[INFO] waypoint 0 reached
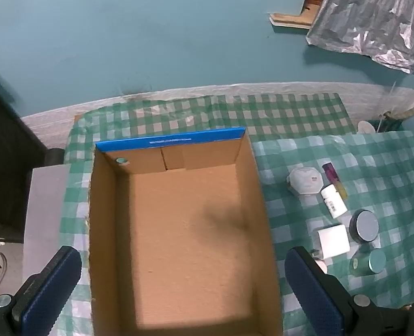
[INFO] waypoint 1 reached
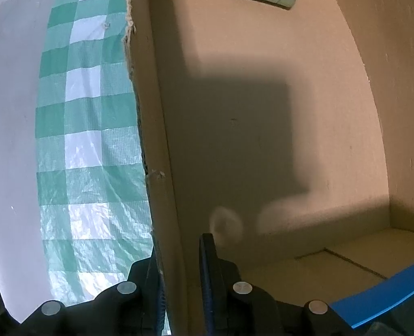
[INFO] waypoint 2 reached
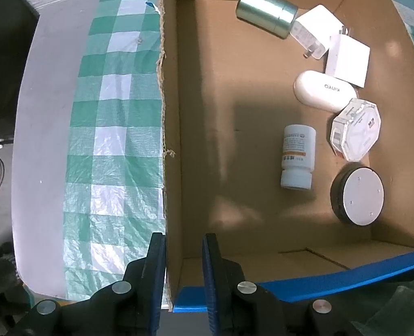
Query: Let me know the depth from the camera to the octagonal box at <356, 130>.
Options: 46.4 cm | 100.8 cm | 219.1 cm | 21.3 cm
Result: 21.3 cm
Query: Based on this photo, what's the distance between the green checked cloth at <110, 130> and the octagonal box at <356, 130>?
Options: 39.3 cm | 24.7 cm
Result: 24.7 cm
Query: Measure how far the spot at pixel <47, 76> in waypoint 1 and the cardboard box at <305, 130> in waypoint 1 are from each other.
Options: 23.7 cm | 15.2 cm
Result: 23.7 cm
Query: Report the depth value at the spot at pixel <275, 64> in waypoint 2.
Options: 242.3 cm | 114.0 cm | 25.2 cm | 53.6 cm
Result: 25.2 cm
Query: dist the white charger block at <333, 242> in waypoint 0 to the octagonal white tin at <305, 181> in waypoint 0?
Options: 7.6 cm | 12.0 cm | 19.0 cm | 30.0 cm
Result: 12.0 cm
